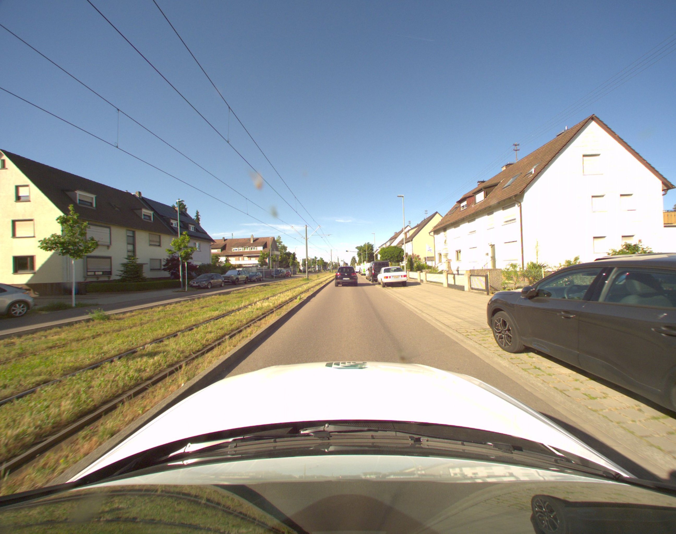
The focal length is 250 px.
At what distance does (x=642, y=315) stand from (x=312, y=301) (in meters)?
9.96

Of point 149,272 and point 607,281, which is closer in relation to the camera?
point 607,281

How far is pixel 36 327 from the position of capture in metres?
6.96

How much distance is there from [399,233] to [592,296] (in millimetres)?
75918

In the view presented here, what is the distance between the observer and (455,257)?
28348 millimetres

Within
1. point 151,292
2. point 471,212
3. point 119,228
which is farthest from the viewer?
point 119,228

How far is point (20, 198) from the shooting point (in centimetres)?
2079

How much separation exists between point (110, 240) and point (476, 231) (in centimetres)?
3470

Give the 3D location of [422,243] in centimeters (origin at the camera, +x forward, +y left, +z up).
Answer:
(4572, -1435, 392)

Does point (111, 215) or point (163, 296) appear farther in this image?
point (111, 215)

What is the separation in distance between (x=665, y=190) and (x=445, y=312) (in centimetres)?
2137

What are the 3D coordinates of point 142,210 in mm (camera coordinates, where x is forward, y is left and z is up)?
(29556, 23381, 6383)

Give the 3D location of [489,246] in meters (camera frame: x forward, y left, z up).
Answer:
(21.43, -12.48, 1.57)

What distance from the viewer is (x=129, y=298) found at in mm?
16346

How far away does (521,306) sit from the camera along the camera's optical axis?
3.82m

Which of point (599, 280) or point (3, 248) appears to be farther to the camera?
point (3, 248)

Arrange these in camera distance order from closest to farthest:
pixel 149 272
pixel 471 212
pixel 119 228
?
pixel 471 212, pixel 119 228, pixel 149 272

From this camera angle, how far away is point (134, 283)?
2026cm

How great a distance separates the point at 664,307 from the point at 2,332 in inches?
519

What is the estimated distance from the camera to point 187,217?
41838 millimetres

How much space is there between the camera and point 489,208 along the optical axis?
2122cm

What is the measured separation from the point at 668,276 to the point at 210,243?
47.5 m

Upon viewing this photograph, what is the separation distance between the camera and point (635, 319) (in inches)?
89.8
